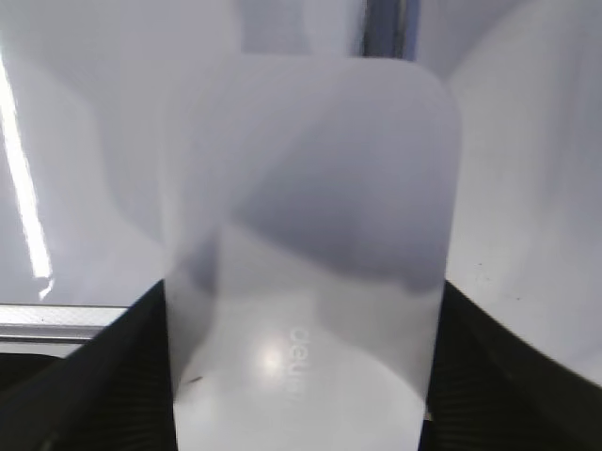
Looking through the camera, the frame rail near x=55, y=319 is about 8 inches away.
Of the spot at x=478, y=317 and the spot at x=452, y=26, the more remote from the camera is the spot at x=452, y=26.
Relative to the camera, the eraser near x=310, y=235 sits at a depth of 4 inches.
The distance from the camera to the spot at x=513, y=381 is 3 inches.
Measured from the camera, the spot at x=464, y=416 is 4 inches away.
